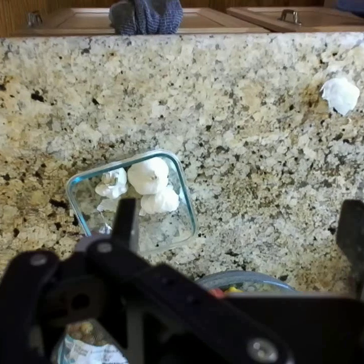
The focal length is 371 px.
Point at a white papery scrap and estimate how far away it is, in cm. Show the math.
Position in the image: (341, 95)
Endpoints: (322, 85), (356, 103)
Size in pixels = sqrt((356 - 322)^2 + (103 - 85)^2) = 38 px
Actual size ≈ 5.7 cm
Distance = focal length * actual size / size in pixels = 371 * 5.7 / 38 = 55.7 cm
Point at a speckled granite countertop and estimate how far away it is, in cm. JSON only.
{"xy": [264, 151], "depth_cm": 58.5}
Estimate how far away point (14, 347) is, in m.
0.08
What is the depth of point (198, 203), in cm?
61.7
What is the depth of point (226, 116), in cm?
54.9
